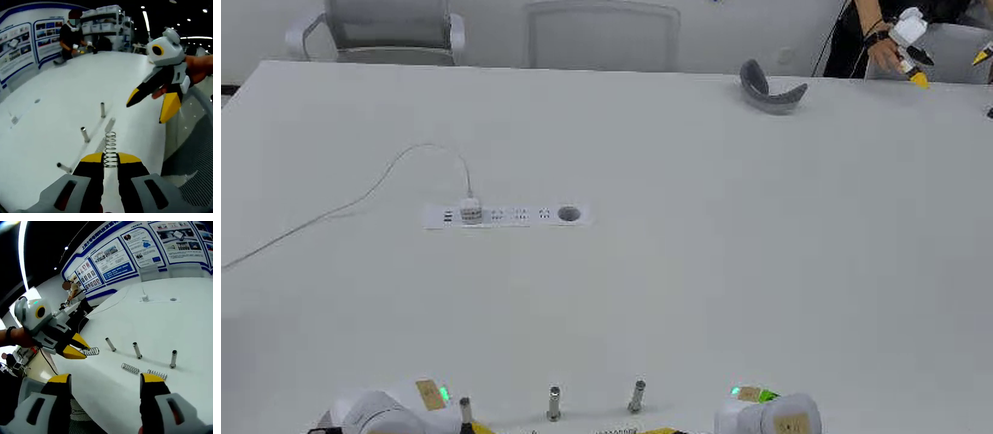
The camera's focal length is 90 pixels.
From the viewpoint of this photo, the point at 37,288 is 330.6 centimeters away.
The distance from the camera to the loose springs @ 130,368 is 22.8 centimeters.
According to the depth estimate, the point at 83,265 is 273.2 centimeters from the camera.
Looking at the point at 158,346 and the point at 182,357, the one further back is the point at 158,346.
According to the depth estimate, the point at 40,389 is 18.9 centimeters from the camera.
